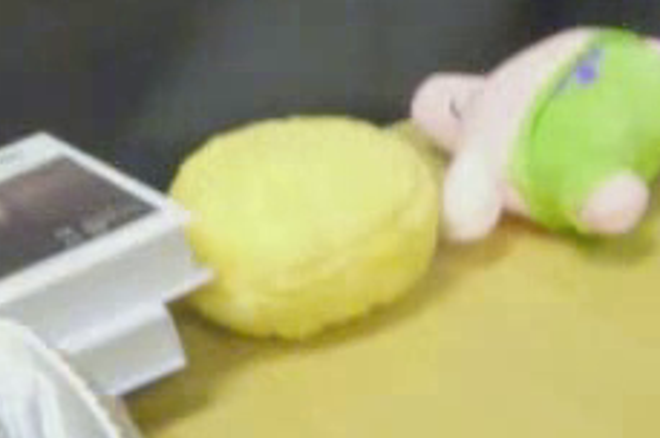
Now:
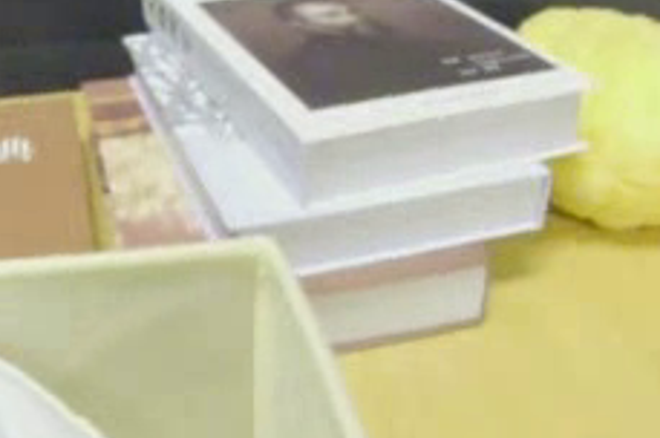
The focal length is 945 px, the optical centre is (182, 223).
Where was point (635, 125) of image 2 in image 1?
[263, 235]
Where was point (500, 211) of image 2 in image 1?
[132, 362]
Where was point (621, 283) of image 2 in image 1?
[306, 391]
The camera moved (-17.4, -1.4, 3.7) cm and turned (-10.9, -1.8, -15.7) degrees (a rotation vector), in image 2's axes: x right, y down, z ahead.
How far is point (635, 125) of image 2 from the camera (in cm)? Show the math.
Match in image 1: (263, 235)
Lens distortion: too large to triangulate
Estimated depth ≈ 47.4 cm
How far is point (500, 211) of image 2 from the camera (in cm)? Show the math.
Match in image 1: (132, 362)
Lens distortion: too large to triangulate
Estimated depth ≈ 44.5 cm
